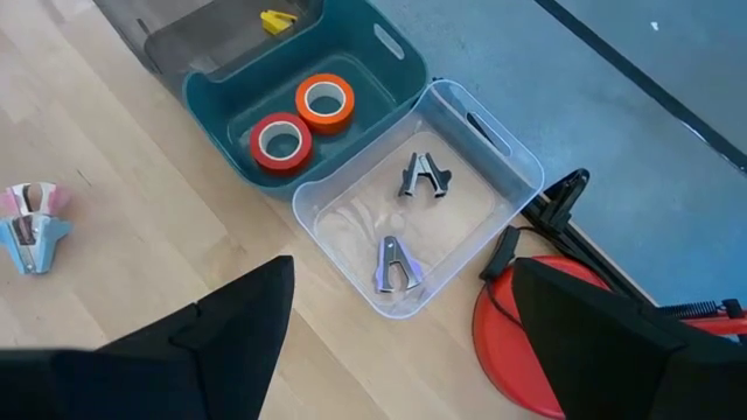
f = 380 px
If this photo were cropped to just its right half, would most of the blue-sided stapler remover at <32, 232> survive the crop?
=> no
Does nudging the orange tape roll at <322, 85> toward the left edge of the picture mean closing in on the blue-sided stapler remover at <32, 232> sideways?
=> yes
